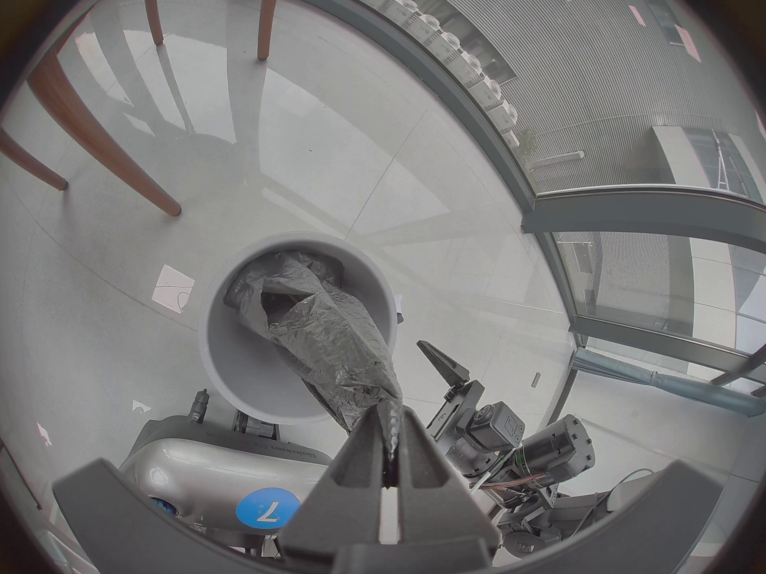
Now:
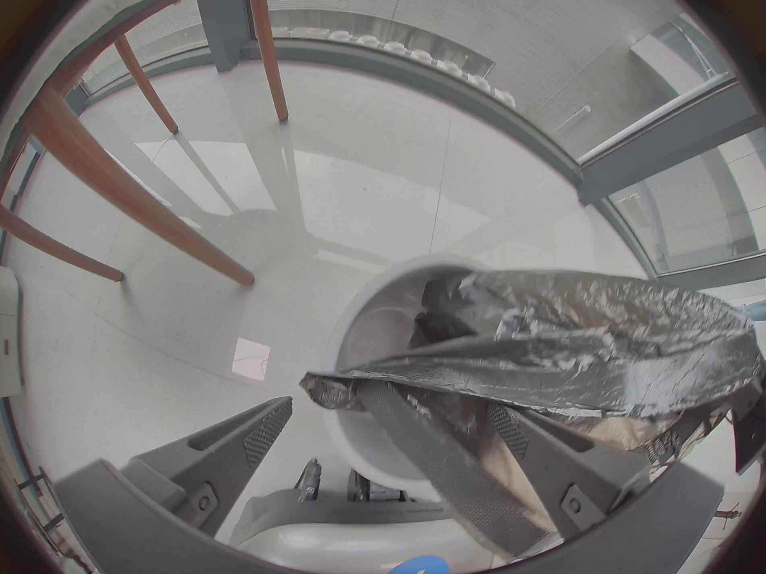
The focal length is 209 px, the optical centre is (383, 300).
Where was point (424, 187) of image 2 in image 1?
[370, 165]
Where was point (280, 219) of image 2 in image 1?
[222, 158]
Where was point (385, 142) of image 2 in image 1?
[351, 111]
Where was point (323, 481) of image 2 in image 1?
[211, 412]
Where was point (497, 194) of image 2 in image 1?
[440, 194]
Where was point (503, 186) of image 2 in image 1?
[450, 189]
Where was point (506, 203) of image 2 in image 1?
[445, 205]
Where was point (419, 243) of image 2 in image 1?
[346, 216]
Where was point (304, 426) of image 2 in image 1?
[202, 358]
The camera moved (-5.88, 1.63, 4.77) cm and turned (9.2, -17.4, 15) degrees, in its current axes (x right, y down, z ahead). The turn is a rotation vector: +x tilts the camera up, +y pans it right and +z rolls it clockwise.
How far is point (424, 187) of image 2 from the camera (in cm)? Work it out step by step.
Match in image 1: (370, 165)
Lens distortion: too large to triangulate
Estimated depth ~ 46.3 cm
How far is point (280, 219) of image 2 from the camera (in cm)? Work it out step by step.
Match in image 1: (222, 158)
Lens distortion: too large to triangulate
Estimated depth ~ 38.5 cm
